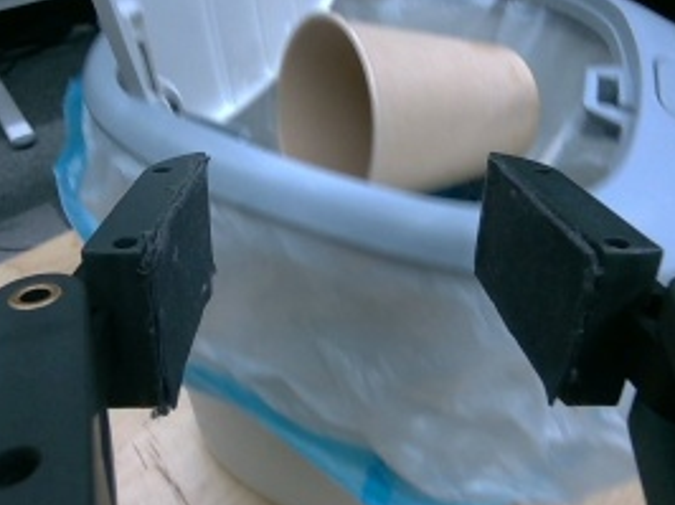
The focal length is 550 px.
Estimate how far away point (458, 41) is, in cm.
21.4
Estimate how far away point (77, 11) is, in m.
2.136
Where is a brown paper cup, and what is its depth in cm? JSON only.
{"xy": [412, 97], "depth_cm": 18.8}
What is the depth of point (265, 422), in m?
0.178
